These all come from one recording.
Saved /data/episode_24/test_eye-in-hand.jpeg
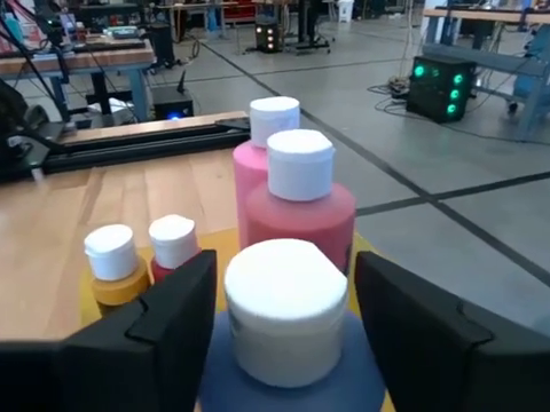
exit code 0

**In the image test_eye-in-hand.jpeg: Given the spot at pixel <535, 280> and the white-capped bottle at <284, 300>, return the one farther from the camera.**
spot at pixel <535, 280>

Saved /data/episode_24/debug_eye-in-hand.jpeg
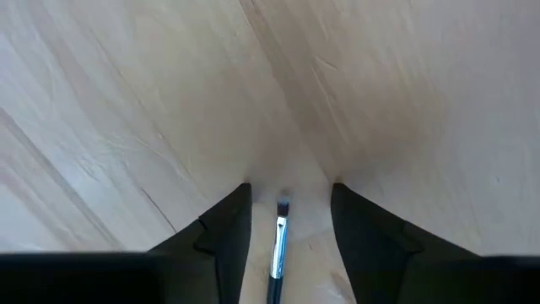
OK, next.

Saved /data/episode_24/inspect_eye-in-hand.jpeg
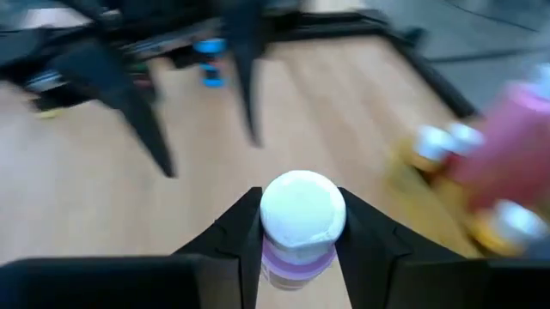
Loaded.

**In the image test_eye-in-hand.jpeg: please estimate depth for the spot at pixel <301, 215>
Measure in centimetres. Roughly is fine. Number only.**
15

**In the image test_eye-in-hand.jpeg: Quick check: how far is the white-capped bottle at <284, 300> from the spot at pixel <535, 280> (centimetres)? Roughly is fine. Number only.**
180

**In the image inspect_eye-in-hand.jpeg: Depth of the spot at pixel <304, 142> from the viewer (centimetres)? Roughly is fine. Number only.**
40

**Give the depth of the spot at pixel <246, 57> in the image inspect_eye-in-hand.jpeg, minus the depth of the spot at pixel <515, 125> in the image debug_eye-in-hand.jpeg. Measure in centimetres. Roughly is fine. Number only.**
7

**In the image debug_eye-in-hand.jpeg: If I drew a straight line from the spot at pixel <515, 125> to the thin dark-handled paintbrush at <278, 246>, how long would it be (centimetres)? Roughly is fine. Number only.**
8

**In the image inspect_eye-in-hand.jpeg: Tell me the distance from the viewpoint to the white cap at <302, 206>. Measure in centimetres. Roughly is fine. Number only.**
9

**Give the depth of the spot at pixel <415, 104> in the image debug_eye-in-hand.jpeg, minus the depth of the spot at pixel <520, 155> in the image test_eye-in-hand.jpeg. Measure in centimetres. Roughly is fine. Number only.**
-252

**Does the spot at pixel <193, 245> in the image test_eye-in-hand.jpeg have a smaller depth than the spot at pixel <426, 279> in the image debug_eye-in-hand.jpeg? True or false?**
False.

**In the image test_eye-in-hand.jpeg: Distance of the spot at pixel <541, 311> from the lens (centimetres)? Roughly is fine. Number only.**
139

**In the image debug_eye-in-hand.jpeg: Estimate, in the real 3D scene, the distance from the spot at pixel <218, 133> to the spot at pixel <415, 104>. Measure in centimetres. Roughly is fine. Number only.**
6

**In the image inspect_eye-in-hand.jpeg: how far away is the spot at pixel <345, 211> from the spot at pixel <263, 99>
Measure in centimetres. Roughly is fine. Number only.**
38

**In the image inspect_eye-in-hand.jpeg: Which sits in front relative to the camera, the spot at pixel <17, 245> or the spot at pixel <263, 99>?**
spot at pixel <17, 245>

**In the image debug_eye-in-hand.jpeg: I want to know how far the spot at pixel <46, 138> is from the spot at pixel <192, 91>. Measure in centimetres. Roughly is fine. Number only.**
5

